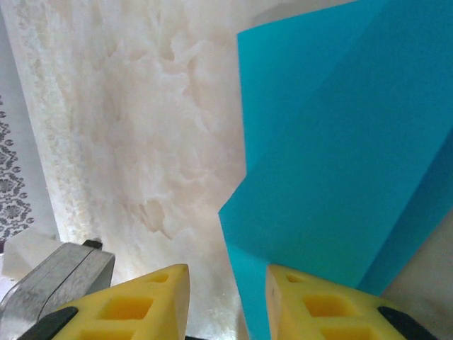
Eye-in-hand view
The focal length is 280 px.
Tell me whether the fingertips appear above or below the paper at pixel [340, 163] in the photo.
below

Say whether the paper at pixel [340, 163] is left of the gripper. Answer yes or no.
no

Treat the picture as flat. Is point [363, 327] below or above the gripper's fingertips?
below

